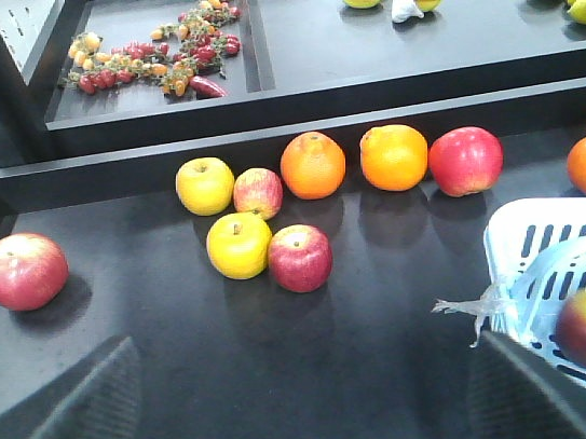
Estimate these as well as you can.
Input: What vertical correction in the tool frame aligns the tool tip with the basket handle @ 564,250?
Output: down: 84 mm
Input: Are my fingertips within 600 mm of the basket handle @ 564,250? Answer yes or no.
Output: yes
